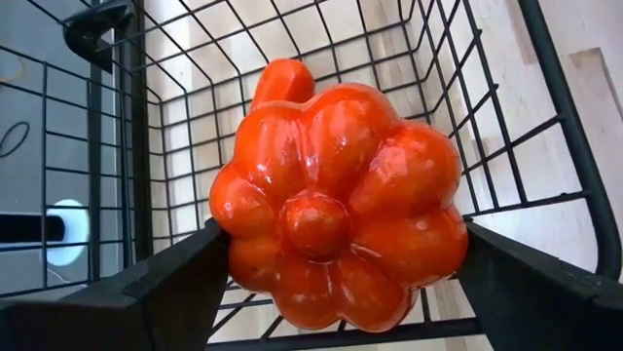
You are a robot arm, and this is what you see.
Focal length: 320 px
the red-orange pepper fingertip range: 28 millimetres
